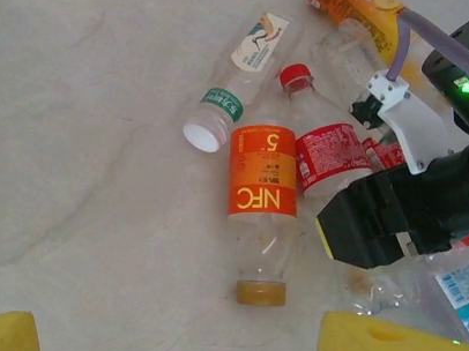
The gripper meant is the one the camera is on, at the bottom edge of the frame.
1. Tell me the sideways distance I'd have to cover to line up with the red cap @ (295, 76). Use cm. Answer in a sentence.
The side-to-side move that centers the gripper on the red cap @ (295, 76) is 12.2 centimetres right.
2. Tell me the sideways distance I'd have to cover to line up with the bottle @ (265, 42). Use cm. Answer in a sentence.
The side-to-side move that centers the gripper on the bottle @ (265, 42) is 8.7 centimetres right.
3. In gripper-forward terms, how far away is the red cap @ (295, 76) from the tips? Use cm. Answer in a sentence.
Looking down the gripper's axis, the fingertips are behind the red cap @ (295, 76) by 38.3 centimetres.
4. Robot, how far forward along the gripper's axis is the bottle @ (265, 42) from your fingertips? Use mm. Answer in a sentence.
The remaining forward travel before the fingers are even with the bottle @ (265, 42) is 376 millimetres.
